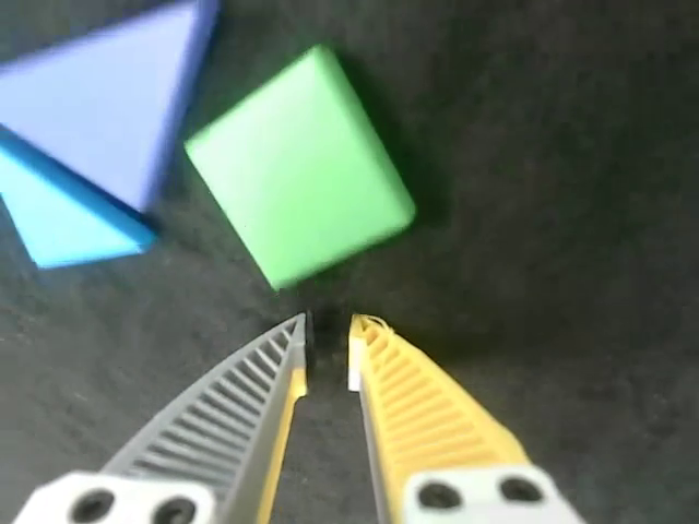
<question>Find a purple triangle. Give the pixel, then the depth in millimetres.</question>
<answer>108,97, 125 millimetres</answer>
<question>Give me the range from the camera to the green square. (Unit: millimetres) Leave out the unit.</question>
<answer>114</answer>
<question>I'm trying to figure out if pixel 283,127 or pixel 139,307 is closer to the camera. Which?</question>
<answer>pixel 283,127</answer>
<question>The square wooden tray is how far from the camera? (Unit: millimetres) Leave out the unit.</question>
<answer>Not in view</answer>
